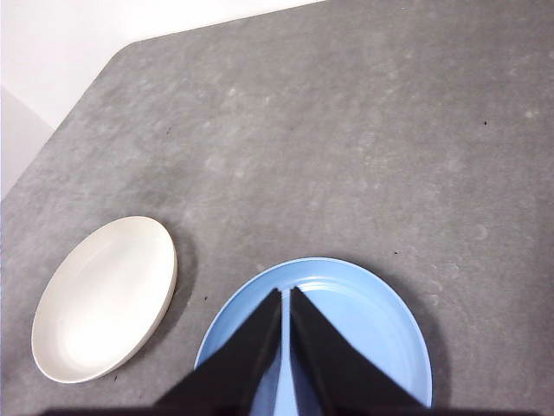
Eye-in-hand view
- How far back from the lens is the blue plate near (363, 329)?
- Approximately 12.8 inches.
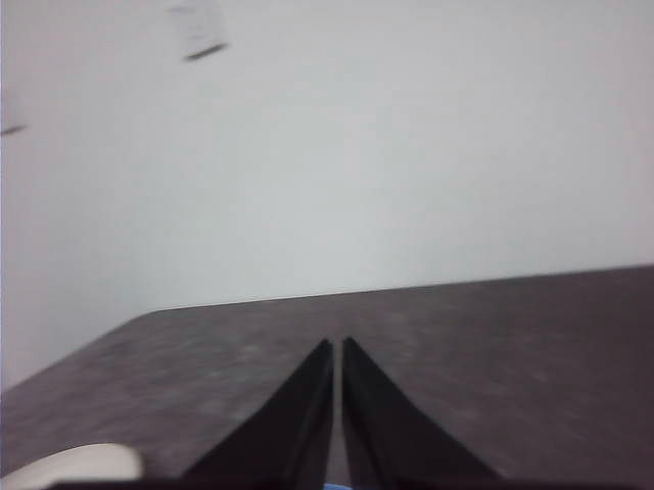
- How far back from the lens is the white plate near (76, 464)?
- Approximately 19.0 inches.
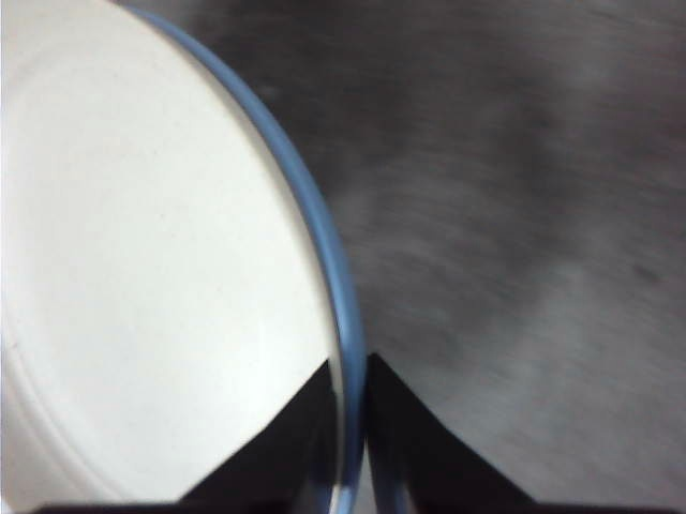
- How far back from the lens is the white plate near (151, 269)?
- Approximately 6.7 inches.
